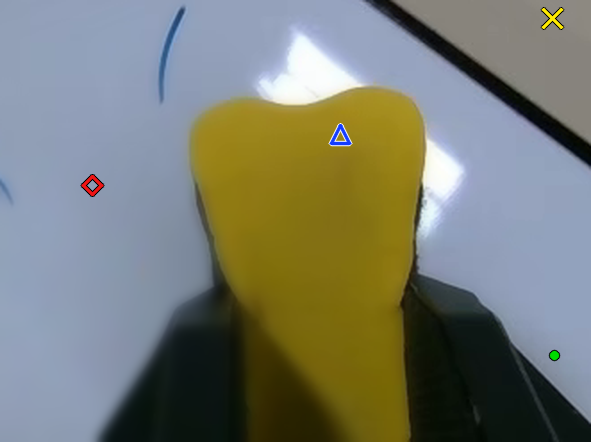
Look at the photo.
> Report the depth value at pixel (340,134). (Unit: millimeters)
Maybe 101 mm.
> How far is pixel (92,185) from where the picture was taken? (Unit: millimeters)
Its depth is about 231 mm.
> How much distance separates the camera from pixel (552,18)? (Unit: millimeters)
Depth: 219 mm.
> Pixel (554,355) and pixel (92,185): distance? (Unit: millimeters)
I get 149 mm.
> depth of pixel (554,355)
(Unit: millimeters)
Maybe 174 mm.
